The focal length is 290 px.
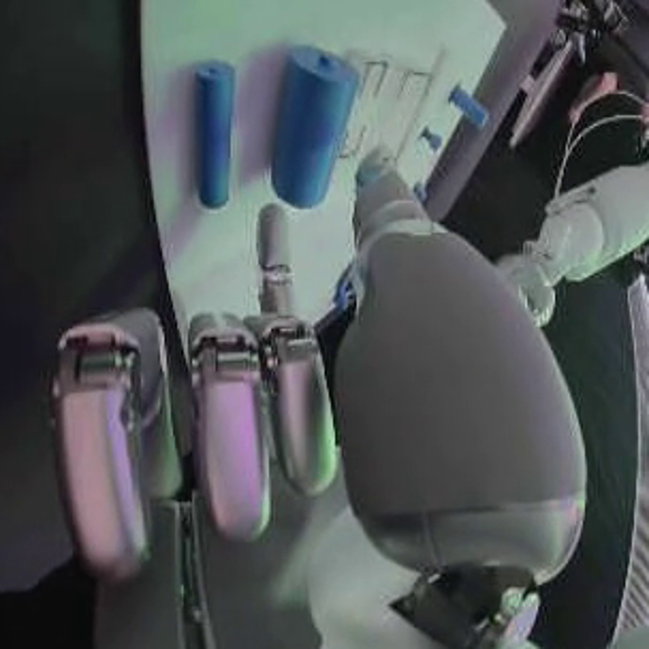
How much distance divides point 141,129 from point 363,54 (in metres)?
0.118

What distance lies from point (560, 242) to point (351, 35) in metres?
0.412

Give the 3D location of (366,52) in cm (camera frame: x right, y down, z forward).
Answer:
(2.4, -12.9, 13.8)

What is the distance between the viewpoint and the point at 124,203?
10.1cm

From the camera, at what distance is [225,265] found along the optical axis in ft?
0.584

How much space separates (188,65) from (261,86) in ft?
0.124

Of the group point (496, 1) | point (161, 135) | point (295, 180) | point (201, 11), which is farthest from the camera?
point (496, 1)

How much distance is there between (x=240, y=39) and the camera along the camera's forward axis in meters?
0.088

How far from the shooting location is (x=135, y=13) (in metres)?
0.057

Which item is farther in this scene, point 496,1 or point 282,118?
point 496,1

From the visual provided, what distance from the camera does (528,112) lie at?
1241mm

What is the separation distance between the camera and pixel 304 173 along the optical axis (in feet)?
0.437

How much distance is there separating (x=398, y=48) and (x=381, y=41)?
0.074ft

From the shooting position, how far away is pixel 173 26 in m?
0.068

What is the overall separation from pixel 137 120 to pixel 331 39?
0.098 m

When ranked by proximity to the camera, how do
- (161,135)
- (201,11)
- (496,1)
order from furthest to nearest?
1. (496,1)
2. (161,135)
3. (201,11)

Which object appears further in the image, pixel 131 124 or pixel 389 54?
pixel 389 54

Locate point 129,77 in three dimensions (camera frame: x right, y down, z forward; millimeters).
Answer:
(-69, -65, 70)

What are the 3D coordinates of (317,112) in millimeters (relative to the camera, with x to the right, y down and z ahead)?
(-4, -73, 109)

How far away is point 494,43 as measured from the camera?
9.53 inches

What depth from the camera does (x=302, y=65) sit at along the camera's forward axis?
0.097 meters

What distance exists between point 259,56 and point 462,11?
0.642 feet

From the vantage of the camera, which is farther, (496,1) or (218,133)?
(496,1)
